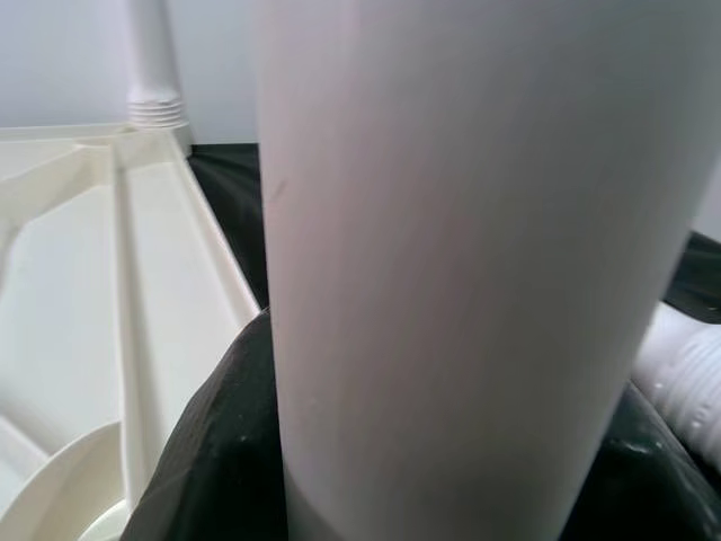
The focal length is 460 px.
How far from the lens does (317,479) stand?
2.25 inches

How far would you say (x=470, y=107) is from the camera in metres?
0.04

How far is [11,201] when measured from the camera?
0.29m

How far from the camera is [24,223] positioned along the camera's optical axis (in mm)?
264

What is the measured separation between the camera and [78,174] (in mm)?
324

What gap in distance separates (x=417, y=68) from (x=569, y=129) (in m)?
0.01

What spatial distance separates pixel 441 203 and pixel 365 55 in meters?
0.02

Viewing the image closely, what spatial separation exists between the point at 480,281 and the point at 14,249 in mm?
270

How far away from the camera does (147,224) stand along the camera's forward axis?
27.1 cm

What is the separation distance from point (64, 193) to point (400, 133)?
12.95 inches

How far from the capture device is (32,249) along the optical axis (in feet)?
0.78

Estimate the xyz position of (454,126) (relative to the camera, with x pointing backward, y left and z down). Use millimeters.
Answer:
(-43, -9, -13)

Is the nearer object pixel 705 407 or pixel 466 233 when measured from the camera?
pixel 466 233

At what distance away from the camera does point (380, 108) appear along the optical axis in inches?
1.73

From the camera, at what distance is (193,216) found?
0.933 ft

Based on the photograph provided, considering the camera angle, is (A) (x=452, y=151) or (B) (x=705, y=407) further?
(B) (x=705, y=407)

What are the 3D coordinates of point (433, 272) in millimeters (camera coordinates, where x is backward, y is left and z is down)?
(-49, -8, 1)

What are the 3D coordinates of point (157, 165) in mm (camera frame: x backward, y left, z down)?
(-367, 165, -80)

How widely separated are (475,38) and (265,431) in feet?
0.16
